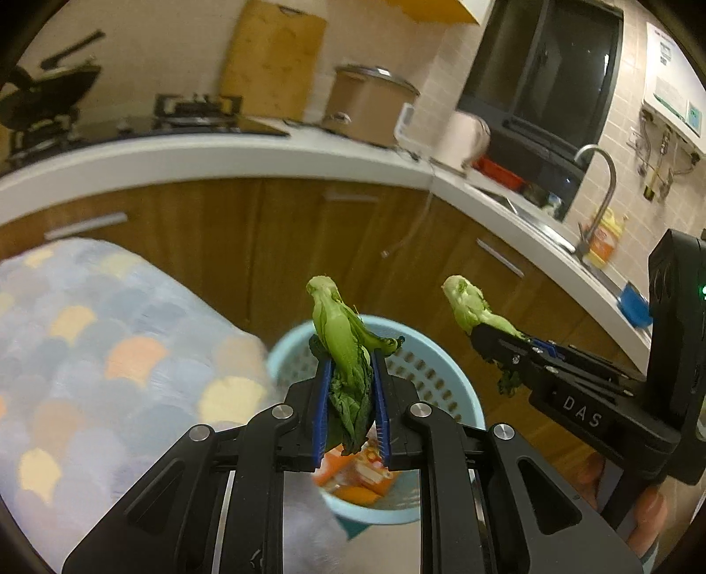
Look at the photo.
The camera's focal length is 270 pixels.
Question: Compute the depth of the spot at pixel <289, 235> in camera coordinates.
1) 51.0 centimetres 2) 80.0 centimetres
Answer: 1) 51.0 centimetres

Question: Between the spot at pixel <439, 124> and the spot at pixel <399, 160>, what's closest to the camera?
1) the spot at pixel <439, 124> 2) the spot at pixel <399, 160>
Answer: 2) the spot at pixel <399, 160>

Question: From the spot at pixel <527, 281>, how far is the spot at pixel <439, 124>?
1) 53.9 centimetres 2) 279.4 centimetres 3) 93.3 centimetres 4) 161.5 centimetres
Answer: 3) 93.3 centimetres

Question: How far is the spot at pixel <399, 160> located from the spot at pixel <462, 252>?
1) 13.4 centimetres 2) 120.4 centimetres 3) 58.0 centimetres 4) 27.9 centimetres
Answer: 4) 27.9 centimetres

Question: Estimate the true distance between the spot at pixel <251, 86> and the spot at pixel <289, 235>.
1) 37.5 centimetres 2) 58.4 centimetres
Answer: 2) 58.4 centimetres

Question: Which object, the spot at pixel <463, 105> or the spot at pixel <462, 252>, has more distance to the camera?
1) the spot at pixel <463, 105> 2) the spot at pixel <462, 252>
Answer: 1) the spot at pixel <463, 105>

